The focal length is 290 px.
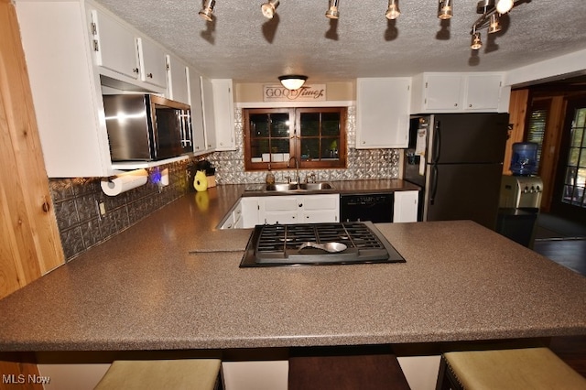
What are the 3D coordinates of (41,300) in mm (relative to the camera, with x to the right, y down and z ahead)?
(-984, 414, 1137)

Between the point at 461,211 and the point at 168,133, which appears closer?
the point at 168,133

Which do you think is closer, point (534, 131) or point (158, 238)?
point (158, 238)

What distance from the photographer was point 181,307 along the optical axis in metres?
1.08

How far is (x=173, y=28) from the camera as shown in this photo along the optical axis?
1.74 meters

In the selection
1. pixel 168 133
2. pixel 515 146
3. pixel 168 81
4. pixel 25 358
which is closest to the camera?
pixel 25 358

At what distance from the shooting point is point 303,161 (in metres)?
3.90

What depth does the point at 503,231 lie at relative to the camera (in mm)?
3664

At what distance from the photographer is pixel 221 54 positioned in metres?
2.29

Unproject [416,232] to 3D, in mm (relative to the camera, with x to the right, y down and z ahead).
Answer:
(773, 239, 1822)

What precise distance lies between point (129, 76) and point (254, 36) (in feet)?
2.64

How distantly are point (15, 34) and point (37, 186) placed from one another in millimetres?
668

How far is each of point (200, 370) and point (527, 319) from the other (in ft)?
3.84

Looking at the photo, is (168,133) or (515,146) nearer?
(168,133)

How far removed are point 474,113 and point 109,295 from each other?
368 cm

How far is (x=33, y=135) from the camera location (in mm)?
1350

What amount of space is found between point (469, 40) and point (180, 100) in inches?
87.0

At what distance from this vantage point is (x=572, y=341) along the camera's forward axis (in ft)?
7.57

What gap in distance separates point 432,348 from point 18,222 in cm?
201

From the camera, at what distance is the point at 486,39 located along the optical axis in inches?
81.2

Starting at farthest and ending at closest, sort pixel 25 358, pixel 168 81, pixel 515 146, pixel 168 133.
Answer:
pixel 515 146, pixel 168 81, pixel 168 133, pixel 25 358

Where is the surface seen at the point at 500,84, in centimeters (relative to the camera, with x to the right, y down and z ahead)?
(225, -120, 315)

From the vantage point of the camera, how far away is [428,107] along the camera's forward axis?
10.4 ft
